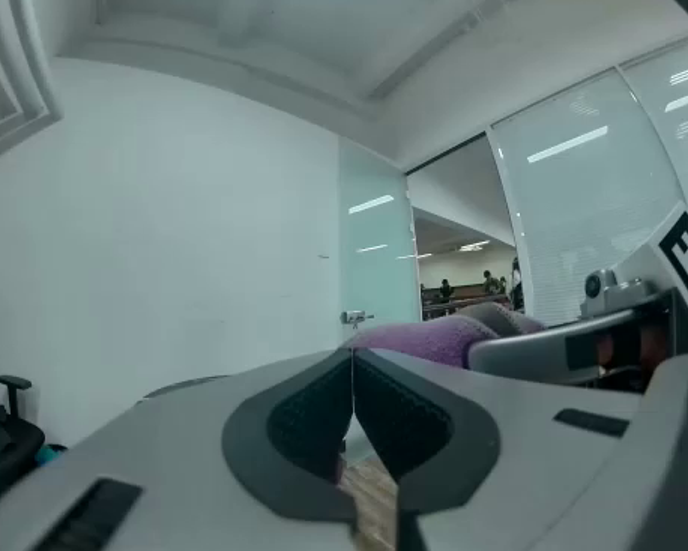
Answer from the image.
* **depth excess of the spot at (442, 128) over the spot at (275, 228):** 1.2 ft
* **depth of the spot at (496, 81):** 4.1 ft
* **depth reading for the spot at (382, 292):** 5.8 ft
* **lens-to-spot at (528, 63) distance:** 3.3 ft
* **depth at the spot at (185, 228):** 3.4 ft
* **viewer distance to the spot at (308, 183):** 4.9 ft
* **est. distance the spot at (496, 81) to the spot at (528, 63):** 1.0 ft
